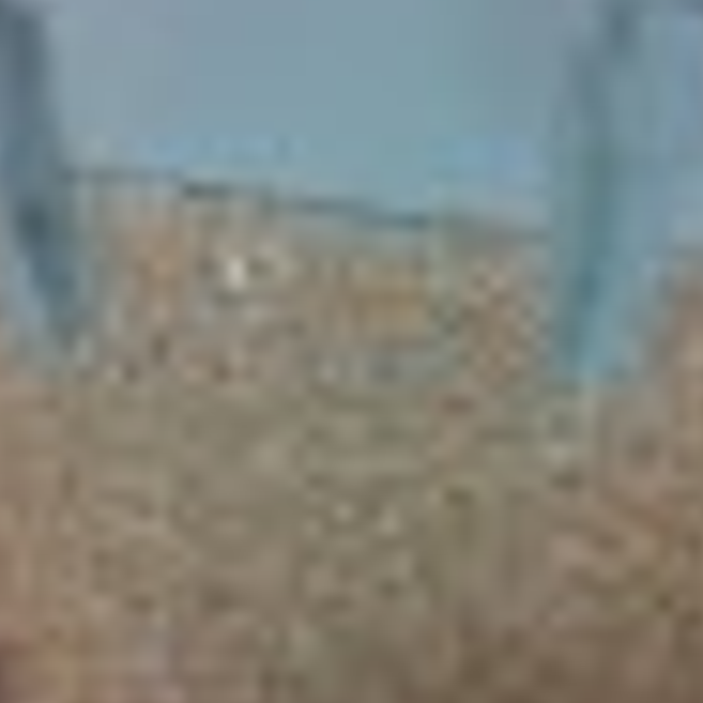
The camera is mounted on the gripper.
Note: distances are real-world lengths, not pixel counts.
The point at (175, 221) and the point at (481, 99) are 73 mm apart.
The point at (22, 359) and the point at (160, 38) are 70 mm apart.
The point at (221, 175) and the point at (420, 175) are 44 mm apart.
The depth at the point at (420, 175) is 326 mm.
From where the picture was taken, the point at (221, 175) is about 341 mm away.
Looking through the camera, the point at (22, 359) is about 323 mm away.
